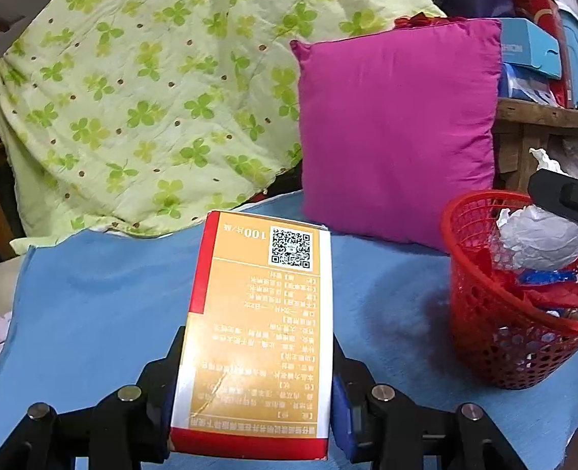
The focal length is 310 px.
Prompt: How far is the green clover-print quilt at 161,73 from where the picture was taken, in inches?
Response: 35.0 in.

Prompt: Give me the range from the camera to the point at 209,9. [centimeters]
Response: 86.2 cm.

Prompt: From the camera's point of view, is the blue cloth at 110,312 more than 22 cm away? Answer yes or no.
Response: Yes.

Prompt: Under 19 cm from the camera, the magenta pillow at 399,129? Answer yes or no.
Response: No.

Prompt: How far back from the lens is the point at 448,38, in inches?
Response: 13.6 in.

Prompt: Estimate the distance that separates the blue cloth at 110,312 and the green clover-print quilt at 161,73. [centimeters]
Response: 80.9 cm.

